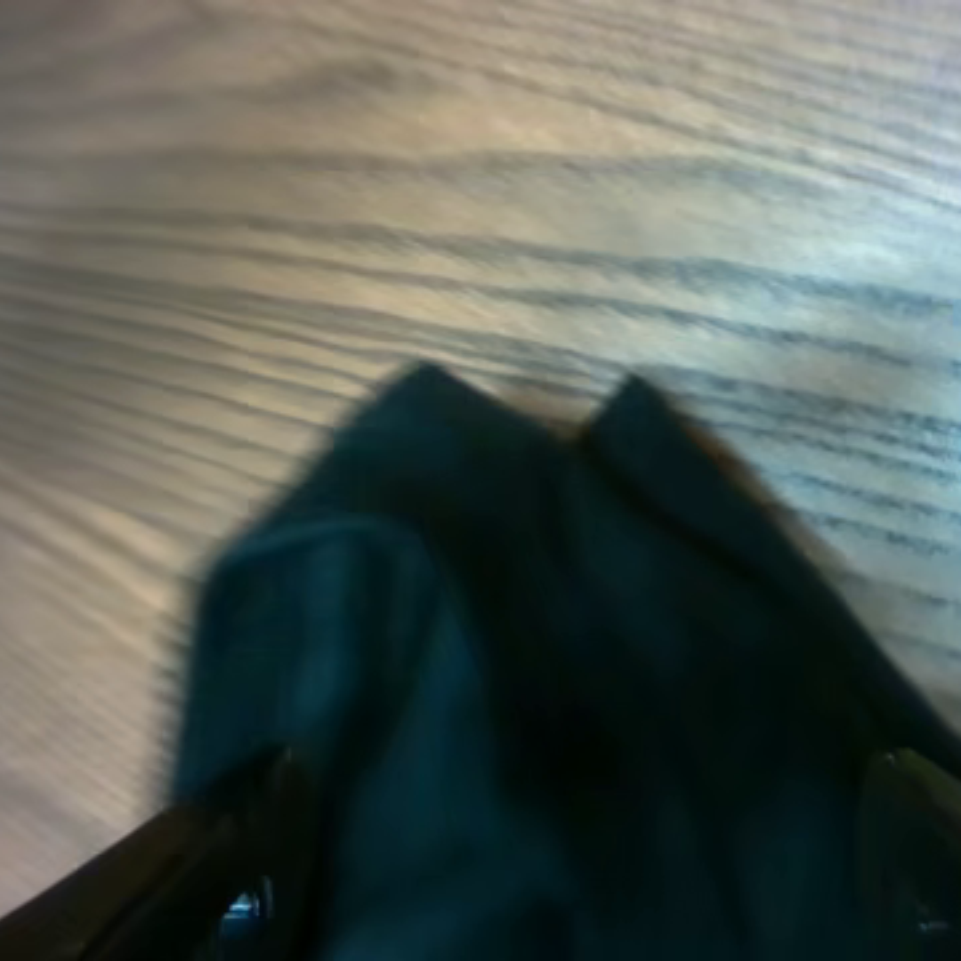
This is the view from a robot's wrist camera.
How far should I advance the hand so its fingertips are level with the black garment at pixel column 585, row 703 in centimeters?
Looking down the gripper's axis, the fingertips are behind the black garment by 6.1 cm.
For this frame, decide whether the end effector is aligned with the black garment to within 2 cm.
no
